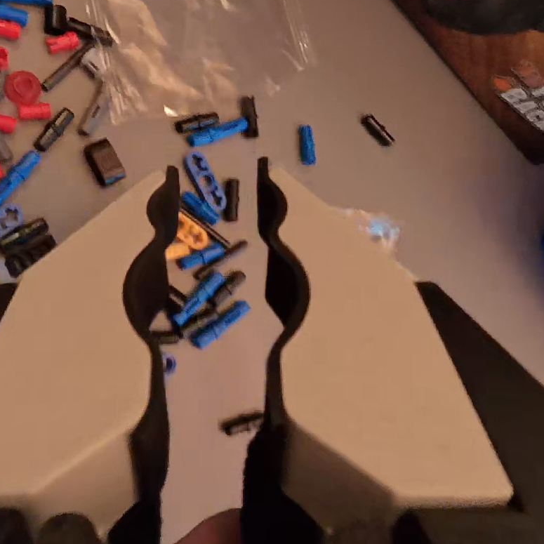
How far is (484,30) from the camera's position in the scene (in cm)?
24.0

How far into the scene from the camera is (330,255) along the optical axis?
0.10m

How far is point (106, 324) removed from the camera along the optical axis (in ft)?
0.28

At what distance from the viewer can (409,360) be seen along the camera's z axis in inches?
3.29
